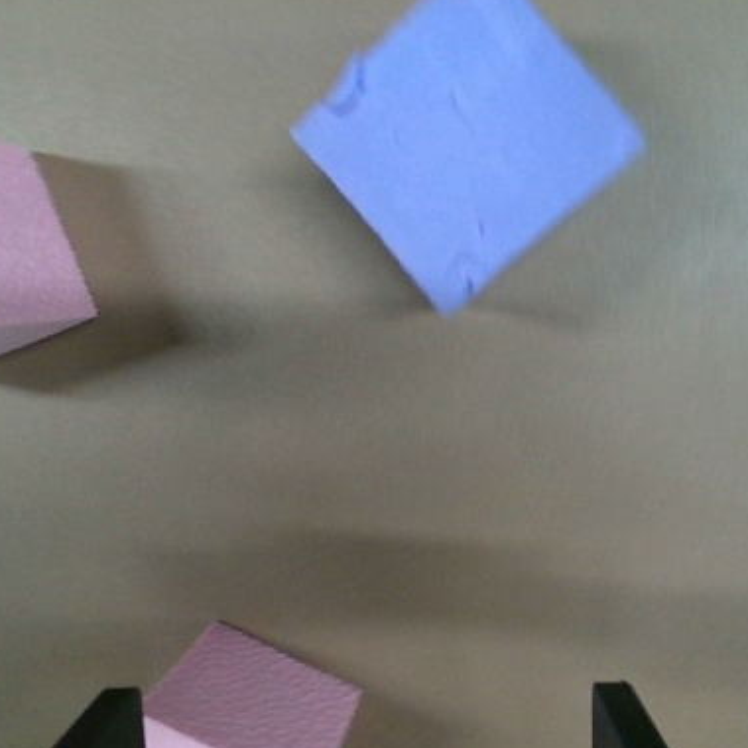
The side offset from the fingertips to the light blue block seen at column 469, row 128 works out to 2.3 cm right.
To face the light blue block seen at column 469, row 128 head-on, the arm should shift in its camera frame up.
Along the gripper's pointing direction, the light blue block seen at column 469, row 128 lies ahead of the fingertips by 2.9 cm.
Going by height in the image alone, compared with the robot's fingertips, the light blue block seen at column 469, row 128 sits higher.
